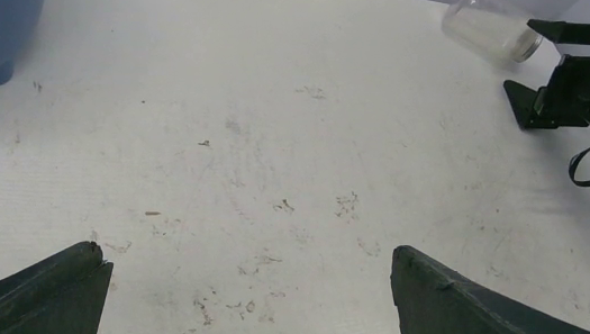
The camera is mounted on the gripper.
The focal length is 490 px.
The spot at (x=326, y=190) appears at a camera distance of 488 mm.
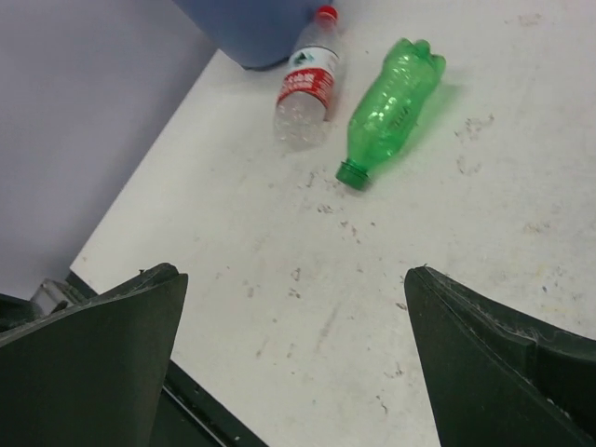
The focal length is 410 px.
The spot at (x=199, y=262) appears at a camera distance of 521 mm.
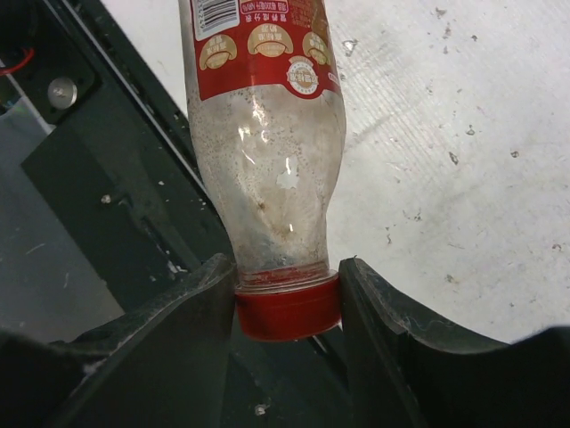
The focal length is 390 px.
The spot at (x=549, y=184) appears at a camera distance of 285 mm.
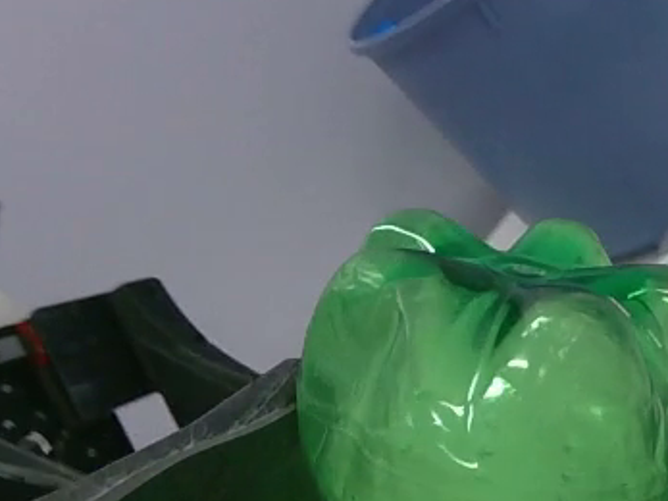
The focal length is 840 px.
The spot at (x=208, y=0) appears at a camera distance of 804 mm.
